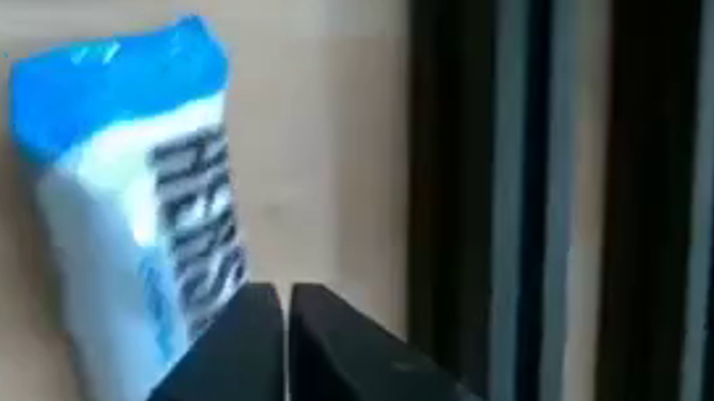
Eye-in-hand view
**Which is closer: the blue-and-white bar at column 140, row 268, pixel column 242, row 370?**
pixel column 242, row 370

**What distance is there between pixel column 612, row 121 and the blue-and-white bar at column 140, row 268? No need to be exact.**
11 cm

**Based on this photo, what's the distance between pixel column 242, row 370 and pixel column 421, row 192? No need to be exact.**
8 cm

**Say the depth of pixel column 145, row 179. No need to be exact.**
11 cm

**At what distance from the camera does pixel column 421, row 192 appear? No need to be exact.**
16 cm

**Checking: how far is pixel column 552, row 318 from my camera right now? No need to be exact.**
16 cm

